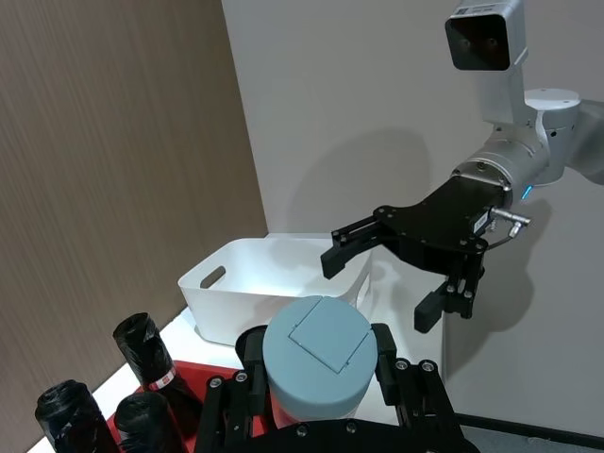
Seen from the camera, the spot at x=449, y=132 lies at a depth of 843 millimeters.
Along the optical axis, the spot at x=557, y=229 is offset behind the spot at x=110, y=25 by 257 millimeters.
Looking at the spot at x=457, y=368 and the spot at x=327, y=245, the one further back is the spot at x=457, y=368.
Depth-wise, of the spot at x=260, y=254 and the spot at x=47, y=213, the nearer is the spot at x=47, y=213.
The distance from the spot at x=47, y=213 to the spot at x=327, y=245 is 444 millimeters.
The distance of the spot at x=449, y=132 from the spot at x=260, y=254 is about 507 millimeters.
